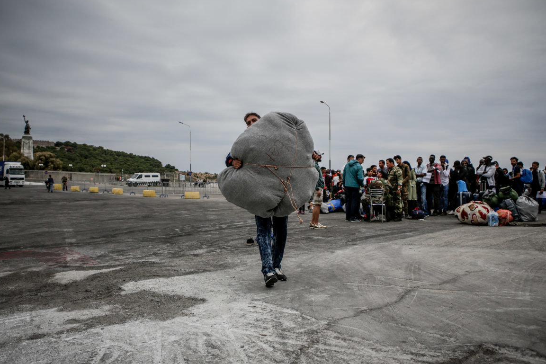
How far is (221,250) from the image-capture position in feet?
19.4

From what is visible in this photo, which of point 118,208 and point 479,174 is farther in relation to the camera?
point 118,208

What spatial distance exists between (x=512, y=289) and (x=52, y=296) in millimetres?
4609

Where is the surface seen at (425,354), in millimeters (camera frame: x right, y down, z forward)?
(971, 1098, 2159)

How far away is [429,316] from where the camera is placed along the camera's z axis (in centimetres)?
276

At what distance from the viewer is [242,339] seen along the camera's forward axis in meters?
2.37

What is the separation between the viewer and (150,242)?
6.84 m

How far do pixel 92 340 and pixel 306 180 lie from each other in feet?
8.08

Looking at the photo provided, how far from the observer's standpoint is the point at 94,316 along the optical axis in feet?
9.30

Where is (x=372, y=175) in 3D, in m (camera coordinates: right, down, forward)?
(3.67, -0.23, 12.49)

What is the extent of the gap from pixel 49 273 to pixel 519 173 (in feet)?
43.9

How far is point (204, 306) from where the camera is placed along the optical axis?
9.98 feet

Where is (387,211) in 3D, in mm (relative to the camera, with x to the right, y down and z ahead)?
(3491, 910, 10353)

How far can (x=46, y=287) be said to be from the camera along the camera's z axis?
3750 millimetres

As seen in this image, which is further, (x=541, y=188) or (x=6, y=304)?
(x=541, y=188)

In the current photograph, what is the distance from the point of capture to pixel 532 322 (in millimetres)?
2604

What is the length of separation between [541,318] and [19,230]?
10461 millimetres

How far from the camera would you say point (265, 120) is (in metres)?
3.71

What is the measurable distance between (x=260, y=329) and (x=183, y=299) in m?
1.02

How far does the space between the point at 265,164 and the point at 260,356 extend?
6.30ft

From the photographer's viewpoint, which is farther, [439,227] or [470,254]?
[439,227]

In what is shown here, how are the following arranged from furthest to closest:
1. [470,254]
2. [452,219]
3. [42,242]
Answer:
[452,219], [42,242], [470,254]

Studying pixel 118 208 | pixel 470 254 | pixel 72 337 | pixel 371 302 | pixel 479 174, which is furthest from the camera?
pixel 118 208
